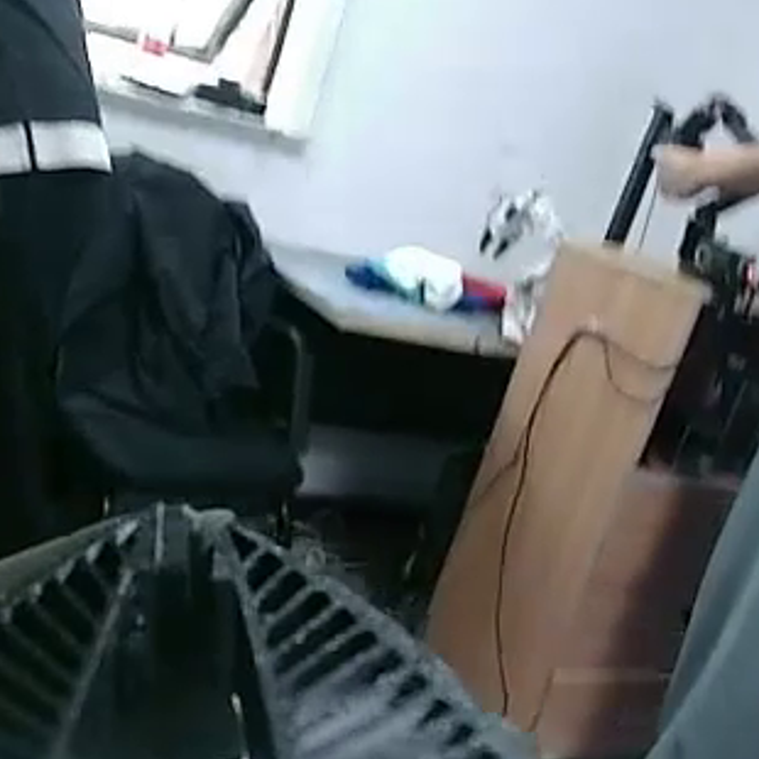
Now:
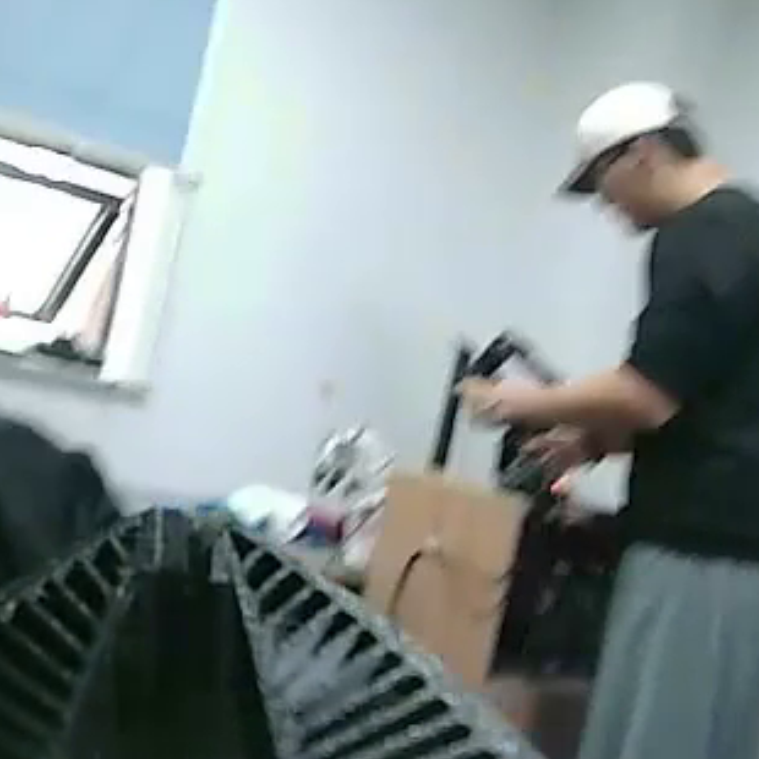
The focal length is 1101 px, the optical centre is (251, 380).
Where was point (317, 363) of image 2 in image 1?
[492, 121]
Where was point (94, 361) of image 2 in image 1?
[255, 107]
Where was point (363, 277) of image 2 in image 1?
[556, 26]
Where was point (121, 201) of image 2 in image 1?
out of view
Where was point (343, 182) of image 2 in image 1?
out of view
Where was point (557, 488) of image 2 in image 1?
[750, 276]
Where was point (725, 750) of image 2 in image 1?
out of view
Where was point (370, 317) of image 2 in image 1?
[559, 71]
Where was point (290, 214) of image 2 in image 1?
out of view
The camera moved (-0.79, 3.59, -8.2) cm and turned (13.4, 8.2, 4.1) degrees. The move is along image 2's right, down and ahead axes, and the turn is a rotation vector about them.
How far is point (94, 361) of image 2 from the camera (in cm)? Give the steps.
Match in image 1: (255, 107)
Lens distortion: small
Without the rotation = (255, 107) rotated by (-13.4, -8.2, -4.1) degrees = (88, 375)
Disparity in y = 375 - 361 = 14 px
Pixels from centre = 375 - 380 = -5 px
Depth = (focal length * move down - pixels from centre * move ahead) / disparity = (1101 * 3.59 - (-5) * (-8.2)) / 14 = (3952.59 - 41) / 14 = 3911.59 / 14 = 279.4 cm
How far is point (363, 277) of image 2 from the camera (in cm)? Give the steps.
Match in image 1: (556, 26)
Lens distortion: small
Without the rotation = (556, 26) rotated by (-13.4, -8.2, -4.1) degrees = (366, 287)
Disparity in y = 287 - 277 = 10 px
Pixels from centre = 287 - 380 = -93 px
Depth = (focal length * move down - pixels from centre * move ahead) / disparity = (1101 * 3.59 - (-93) * (-8.2)) / 10 = (3952.59 - 762.6) / 10 = 3189.99 / 10 = 319.0 cm
